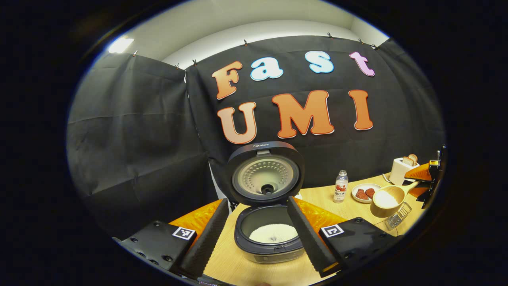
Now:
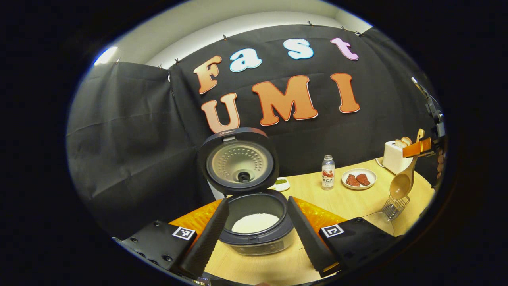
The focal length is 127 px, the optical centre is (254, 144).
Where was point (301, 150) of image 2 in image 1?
[315, 163]
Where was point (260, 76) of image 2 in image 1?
[280, 87]
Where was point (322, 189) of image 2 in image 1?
[333, 202]
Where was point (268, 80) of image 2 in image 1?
[289, 92]
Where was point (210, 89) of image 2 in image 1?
[228, 95]
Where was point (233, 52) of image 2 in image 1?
[254, 59]
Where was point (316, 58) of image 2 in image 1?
[336, 73]
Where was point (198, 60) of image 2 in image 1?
[217, 63]
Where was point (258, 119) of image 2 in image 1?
[276, 131]
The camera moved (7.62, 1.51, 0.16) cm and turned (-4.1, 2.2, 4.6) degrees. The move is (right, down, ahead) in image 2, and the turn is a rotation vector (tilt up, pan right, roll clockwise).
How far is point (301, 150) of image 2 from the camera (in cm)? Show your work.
Same point in image 1: (315, 163)
Lens distortion: too large to triangulate
Estimated depth ~ 78.6 cm
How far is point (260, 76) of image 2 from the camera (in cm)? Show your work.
Same point in image 1: (280, 87)
Lens distortion: too large to triangulate
Estimated depth ~ 73.8 cm
